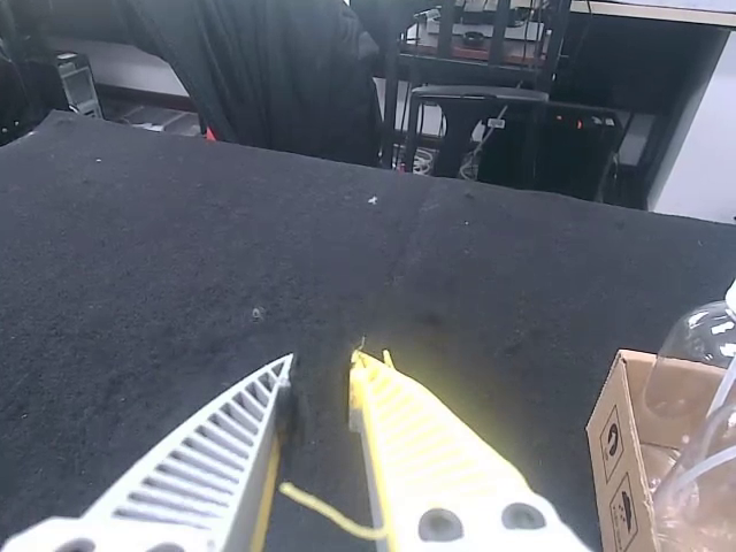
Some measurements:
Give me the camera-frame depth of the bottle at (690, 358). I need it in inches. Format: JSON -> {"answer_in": 8.3}
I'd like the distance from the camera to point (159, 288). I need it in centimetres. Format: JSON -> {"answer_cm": 37.0}
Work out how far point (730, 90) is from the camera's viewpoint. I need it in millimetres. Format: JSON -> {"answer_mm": 1395}
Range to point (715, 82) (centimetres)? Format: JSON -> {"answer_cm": 140.1}
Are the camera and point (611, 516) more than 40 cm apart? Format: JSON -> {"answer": false}
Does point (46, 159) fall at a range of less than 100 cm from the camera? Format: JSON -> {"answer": true}
